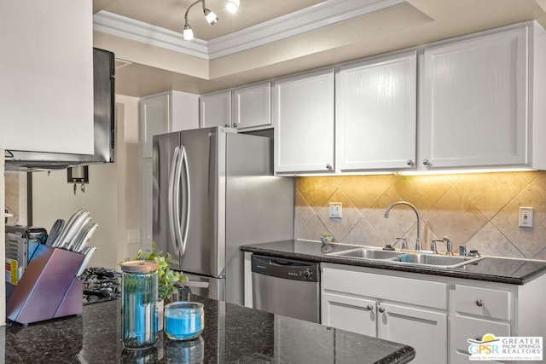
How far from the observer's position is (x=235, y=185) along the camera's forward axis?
3.36 m

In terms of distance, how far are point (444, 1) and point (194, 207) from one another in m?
2.15

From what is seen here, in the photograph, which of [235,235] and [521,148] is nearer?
[521,148]

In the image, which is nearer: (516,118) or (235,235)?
(516,118)

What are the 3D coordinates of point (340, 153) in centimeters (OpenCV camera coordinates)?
(47, -20, 316)

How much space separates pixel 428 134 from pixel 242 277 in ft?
5.42

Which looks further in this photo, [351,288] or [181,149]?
[181,149]

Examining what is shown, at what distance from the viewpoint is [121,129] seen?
4.27 metres

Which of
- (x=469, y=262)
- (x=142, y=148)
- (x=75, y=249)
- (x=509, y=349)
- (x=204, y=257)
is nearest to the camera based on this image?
(x=75, y=249)

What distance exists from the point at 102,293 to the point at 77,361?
29.8 inches

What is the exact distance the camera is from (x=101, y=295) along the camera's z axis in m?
1.88

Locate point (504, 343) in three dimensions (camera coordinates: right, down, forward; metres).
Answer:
(1.11, 0.77, 2.20)

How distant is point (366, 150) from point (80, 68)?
1.99 m

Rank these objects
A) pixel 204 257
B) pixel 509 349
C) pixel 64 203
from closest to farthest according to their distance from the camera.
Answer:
pixel 509 349
pixel 204 257
pixel 64 203

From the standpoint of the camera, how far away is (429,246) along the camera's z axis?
3.05 m

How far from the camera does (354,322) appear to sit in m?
2.75

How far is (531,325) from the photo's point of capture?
2.34m

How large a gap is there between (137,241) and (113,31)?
2000 millimetres

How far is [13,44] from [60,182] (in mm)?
4748

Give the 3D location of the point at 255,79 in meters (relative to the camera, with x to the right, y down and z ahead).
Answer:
(-0.14, -0.81, 3.62)

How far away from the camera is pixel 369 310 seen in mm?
2686

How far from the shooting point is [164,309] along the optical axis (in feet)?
4.44

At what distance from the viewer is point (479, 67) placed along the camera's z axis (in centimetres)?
256
